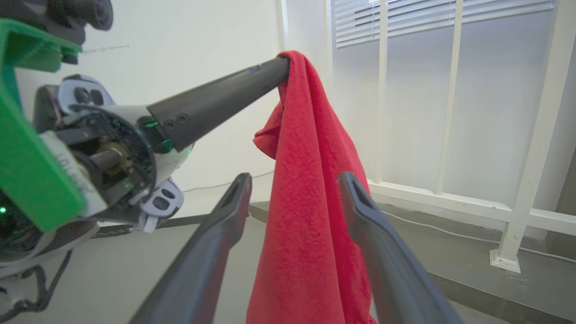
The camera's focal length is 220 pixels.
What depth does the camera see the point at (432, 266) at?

0.639 metres

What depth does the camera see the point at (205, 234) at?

0.073 metres

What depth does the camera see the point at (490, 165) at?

0.755 metres

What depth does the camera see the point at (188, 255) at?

0.065 metres

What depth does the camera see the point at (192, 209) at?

1.032 metres

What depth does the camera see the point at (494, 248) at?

0.678 metres

